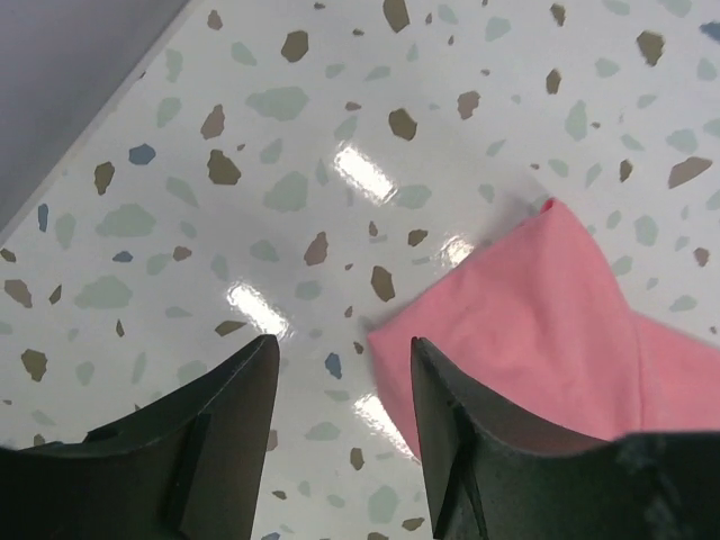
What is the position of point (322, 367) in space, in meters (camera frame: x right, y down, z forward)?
(-0.026, 0.055, 0.257)

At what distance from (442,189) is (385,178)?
34 millimetres

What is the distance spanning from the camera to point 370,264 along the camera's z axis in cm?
25.4

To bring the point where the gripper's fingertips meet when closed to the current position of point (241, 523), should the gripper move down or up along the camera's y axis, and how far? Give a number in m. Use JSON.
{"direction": "down", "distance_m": 0.035}

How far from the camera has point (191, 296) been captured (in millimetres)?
256

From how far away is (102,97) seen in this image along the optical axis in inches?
9.87

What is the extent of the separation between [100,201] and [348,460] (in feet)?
0.691

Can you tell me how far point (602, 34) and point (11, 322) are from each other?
38.3 cm

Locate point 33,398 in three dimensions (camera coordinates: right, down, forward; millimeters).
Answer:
(-200, 75, 260)

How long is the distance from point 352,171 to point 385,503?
0.647 feet

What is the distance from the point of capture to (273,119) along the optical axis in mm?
251

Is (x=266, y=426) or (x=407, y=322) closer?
(x=266, y=426)

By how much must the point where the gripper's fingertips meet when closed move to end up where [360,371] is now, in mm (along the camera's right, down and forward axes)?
(4, 33, 109)

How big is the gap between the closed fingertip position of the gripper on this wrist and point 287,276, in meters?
0.116

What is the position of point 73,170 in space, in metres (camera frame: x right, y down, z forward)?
(-0.171, -0.060, 0.253)

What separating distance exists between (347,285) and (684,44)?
236 millimetres

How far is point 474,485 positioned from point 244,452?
0.061 metres

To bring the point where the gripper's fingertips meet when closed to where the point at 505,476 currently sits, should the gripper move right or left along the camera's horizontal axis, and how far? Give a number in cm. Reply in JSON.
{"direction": "right", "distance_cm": 2.5}

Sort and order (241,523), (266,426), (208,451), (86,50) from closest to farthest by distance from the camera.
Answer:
1. (208,451)
2. (241,523)
3. (266,426)
4. (86,50)

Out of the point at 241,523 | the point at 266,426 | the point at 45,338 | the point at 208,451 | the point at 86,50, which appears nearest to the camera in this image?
the point at 208,451

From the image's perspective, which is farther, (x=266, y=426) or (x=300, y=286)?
(x=300, y=286)

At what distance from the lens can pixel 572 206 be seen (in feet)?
0.825

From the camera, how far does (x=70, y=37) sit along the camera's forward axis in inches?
9.01

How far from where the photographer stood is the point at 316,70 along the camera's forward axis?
249 millimetres

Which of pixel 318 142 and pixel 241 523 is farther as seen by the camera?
pixel 318 142

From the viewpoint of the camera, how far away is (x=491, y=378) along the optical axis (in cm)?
25.4

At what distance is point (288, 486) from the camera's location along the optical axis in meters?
0.261
